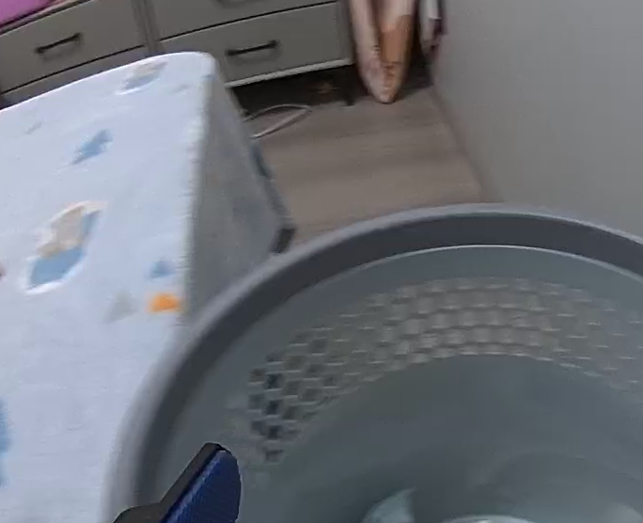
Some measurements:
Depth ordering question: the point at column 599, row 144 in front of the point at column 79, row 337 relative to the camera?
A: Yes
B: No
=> B
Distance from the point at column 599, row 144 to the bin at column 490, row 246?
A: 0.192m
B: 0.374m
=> B
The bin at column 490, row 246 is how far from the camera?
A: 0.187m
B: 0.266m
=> B
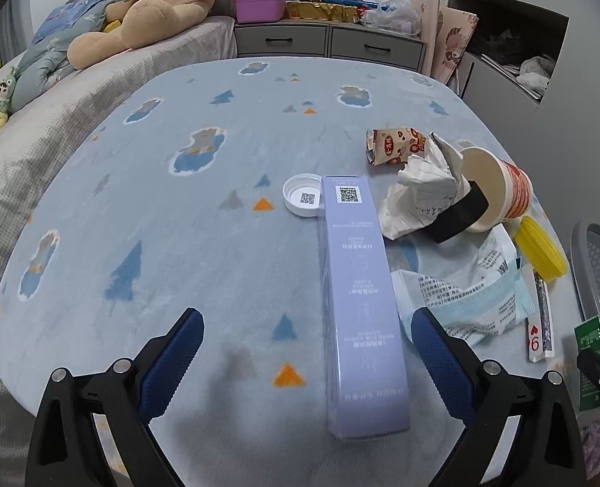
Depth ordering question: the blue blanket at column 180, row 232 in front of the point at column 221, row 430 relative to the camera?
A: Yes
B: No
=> B
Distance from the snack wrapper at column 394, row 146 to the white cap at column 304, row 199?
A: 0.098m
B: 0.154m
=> A
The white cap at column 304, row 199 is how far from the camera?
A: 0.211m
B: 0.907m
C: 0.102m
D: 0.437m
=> A
